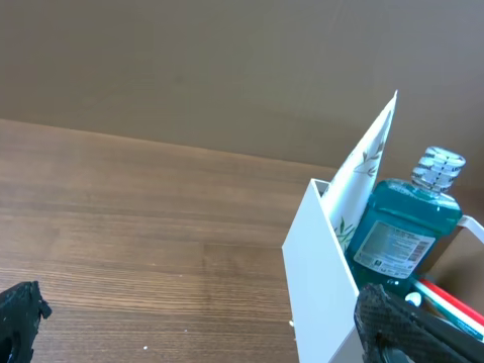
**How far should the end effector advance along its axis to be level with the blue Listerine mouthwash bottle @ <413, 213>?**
Estimated 7.6 inches.

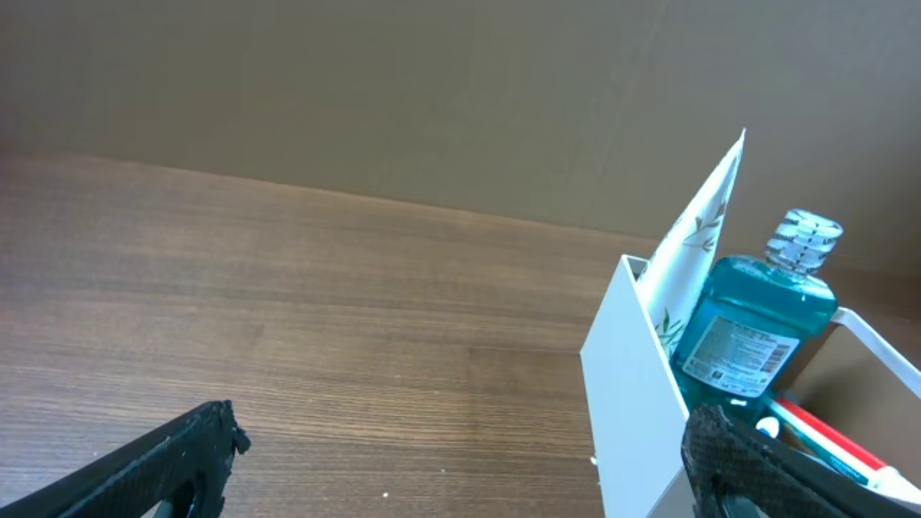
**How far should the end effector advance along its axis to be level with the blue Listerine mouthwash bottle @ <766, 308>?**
Estimated 7.6 inches.

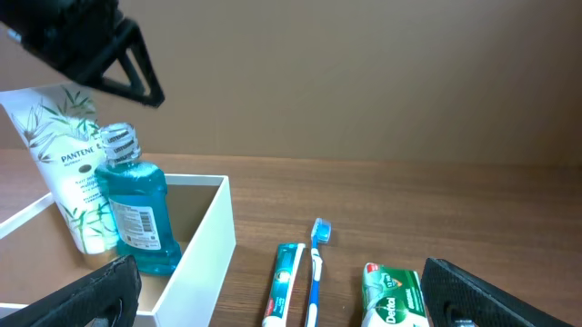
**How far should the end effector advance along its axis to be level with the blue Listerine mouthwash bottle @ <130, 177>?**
Estimated 7.0 inches.

